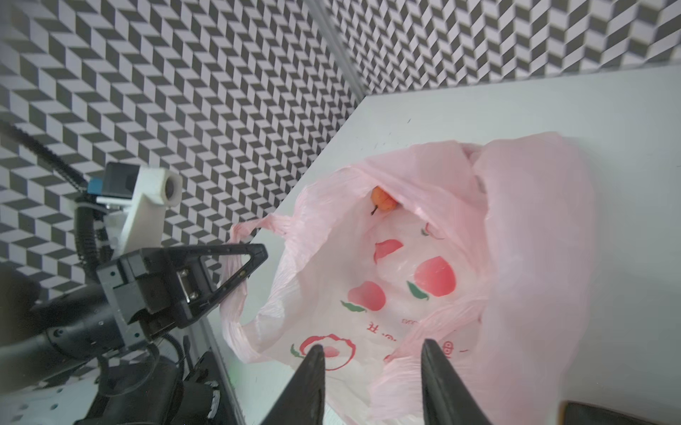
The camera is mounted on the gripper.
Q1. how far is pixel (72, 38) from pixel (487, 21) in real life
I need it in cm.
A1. My estimate is 68.9 cm.

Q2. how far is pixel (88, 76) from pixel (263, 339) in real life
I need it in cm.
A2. My estimate is 52.3 cm.

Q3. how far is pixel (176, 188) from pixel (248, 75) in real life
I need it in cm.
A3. My estimate is 45.1 cm.

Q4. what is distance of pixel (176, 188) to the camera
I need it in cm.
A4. It's roughly 23.5 cm from the lens.

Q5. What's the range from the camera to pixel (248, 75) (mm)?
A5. Pixel (248, 75) sits about 573 mm away.

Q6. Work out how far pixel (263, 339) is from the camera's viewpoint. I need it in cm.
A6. It's 22.3 cm away.

